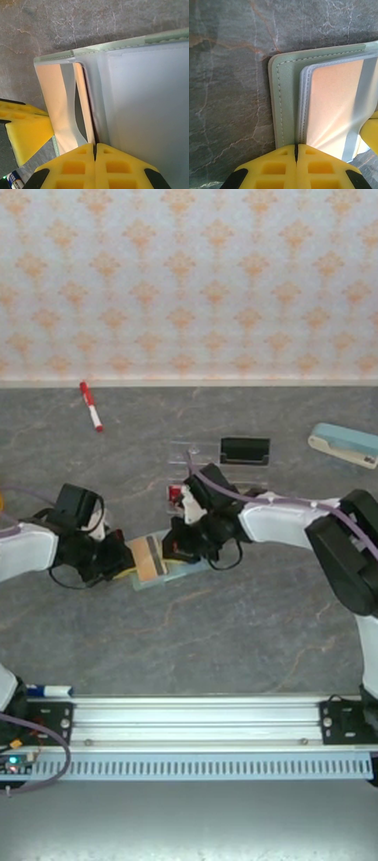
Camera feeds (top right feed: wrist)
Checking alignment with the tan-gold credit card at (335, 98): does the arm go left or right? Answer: Right
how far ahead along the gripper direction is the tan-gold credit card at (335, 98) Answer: 7 mm
